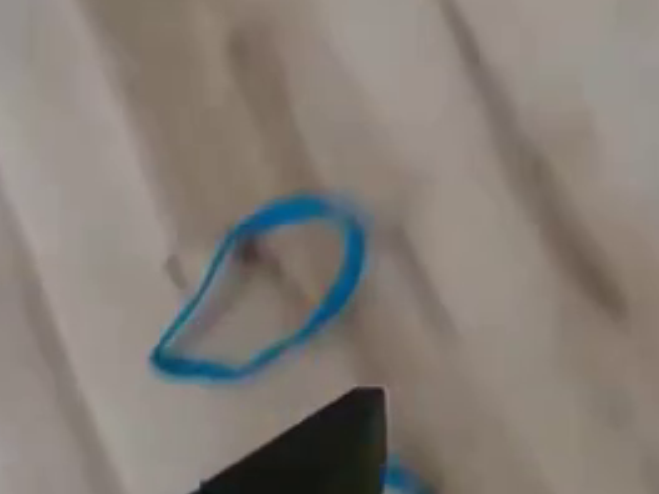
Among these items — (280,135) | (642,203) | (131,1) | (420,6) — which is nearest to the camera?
(642,203)

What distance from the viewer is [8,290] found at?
0.912 ft

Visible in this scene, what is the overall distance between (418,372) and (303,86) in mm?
84

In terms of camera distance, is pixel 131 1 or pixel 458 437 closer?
pixel 458 437

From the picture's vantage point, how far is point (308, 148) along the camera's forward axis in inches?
8.97

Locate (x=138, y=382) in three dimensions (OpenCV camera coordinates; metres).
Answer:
(-0.056, 0.042, 0.257)

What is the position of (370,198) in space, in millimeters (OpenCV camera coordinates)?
(12, -13, 220)

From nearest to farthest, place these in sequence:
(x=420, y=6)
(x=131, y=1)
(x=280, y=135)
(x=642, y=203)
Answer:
(x=642, y=203) → (x=420, y=6) → (x=280, y=135) → (x=131, y=1)

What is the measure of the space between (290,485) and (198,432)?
18.2 cm

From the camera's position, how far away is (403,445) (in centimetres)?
21.9

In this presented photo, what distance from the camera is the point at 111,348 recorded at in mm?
261

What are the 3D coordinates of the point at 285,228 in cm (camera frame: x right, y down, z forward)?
(-1.1, -0.5, 23.2)

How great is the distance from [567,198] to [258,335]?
97 millimetres

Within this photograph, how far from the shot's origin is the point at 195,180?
245 millimetres

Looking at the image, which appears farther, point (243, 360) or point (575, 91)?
point (243, 360)

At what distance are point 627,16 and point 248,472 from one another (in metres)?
0.156

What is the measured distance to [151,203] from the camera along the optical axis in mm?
252

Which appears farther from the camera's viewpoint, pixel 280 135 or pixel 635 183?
pixel 280 135

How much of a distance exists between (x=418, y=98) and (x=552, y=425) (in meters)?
0.092

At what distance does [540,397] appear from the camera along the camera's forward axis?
201 millimetres

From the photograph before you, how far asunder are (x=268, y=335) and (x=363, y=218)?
4.5cm

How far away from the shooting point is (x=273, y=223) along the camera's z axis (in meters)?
0.234

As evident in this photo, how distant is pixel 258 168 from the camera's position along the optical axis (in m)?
0.235
